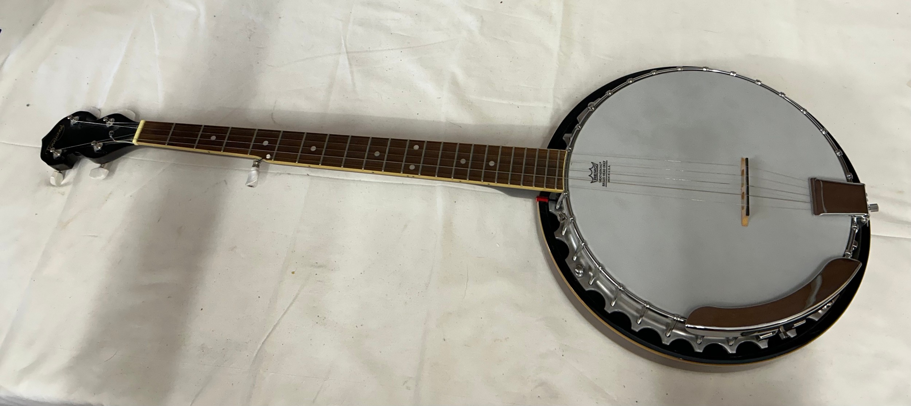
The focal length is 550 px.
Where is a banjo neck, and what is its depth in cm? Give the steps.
Pixel: (370, 153)
Edge pixels: (137, 131), (559, 171)
Size in the image = sqrt((559 - 137)^2 + (171 - 131)^2) = 424 px
True size ≈ 48.2 cm
Depth = focal length * true size / size in the image = 550 * 48.2 / 424 = 62.5 cm
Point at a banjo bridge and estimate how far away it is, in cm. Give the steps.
Pixel: (744, 192)
Edge pixels: (744, 226), (745, 158)
Size in the image = sqrt((745 - 744)^2 + (226 - 158)^2) = 68 px
True size ≈ 6.8 cm
Depth = focal length * true size / size in the image = 550 * 6.8 / 68 = 55.0 cm
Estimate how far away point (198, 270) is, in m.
0.65
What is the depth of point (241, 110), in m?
0.71
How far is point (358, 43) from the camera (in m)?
0.73
